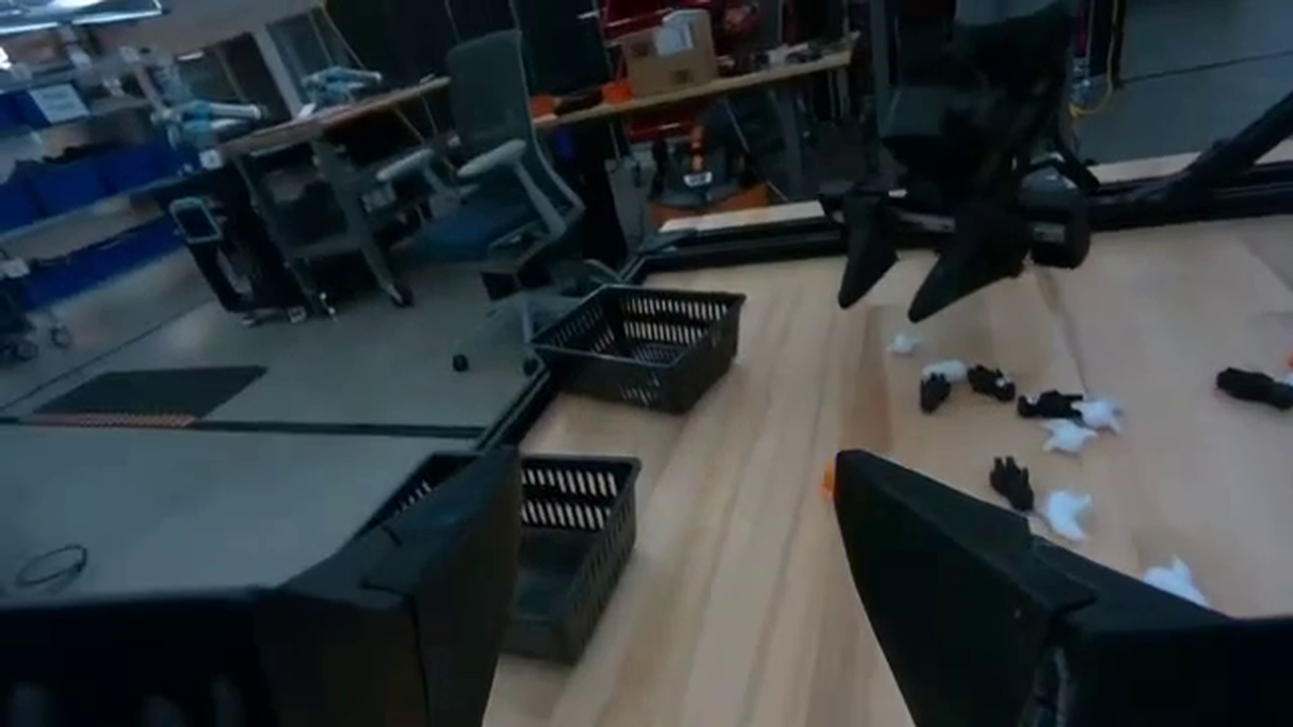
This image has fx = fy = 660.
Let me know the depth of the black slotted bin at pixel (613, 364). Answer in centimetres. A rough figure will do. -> 49 cm
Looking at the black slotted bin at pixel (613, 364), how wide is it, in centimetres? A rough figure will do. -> 17 cm
